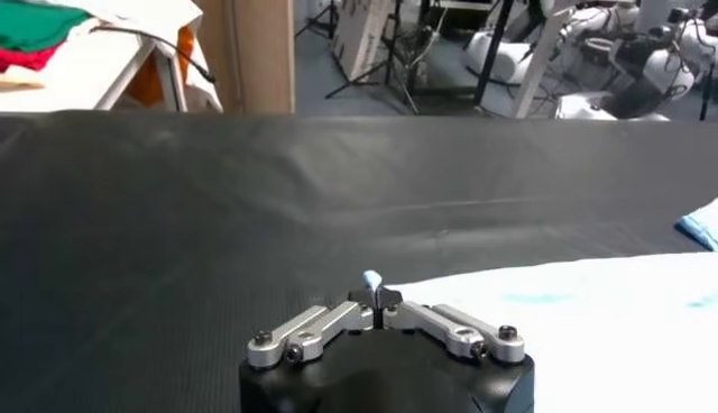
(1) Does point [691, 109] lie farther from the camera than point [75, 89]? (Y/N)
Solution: Y.
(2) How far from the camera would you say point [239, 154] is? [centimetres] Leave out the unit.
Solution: 33.9
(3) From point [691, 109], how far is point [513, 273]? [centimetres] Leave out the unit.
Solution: 285.5
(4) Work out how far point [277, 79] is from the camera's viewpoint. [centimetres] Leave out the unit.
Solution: 134.1
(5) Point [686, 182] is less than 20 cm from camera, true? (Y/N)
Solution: N.
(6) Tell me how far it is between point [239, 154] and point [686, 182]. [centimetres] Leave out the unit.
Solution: 45.5
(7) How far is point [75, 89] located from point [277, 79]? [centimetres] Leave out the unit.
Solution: 98.8
